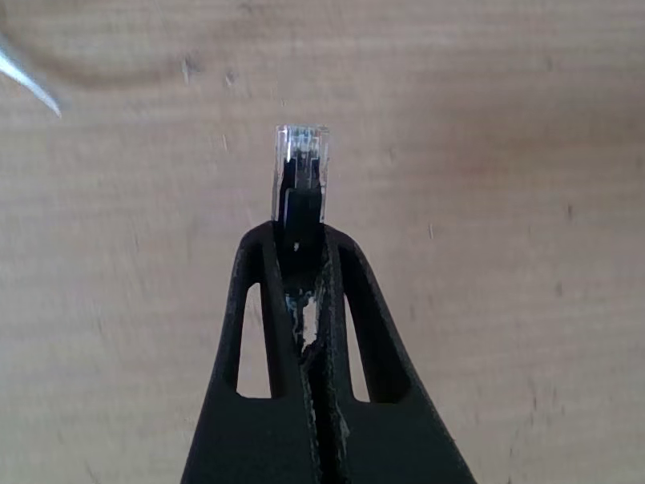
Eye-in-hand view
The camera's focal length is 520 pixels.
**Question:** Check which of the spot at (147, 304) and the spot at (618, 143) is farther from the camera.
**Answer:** spot at (618, 143)

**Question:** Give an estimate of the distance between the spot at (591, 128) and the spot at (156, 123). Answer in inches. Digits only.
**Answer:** 5.5

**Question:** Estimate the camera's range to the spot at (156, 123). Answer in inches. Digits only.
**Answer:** 5.8

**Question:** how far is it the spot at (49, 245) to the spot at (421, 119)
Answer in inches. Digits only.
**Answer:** 4.7

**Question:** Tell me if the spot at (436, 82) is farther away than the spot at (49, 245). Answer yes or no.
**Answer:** Yes

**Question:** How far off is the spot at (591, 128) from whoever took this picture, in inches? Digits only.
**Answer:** 7.2

